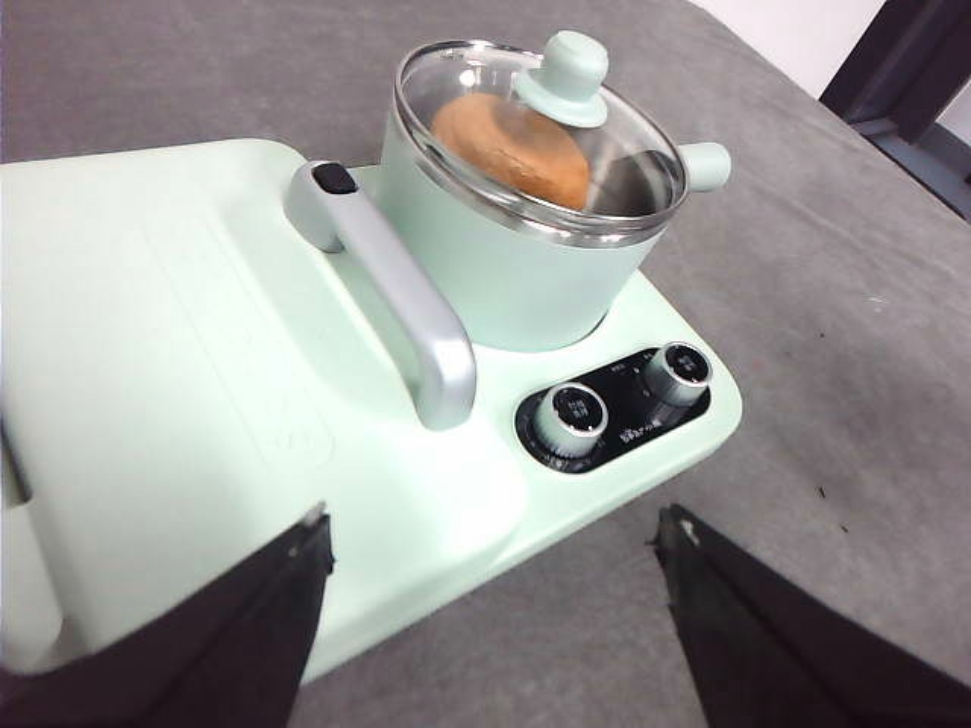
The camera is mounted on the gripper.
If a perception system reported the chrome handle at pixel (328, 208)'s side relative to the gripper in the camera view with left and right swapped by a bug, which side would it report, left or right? Right.
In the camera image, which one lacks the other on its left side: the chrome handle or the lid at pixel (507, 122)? The chrome handle.
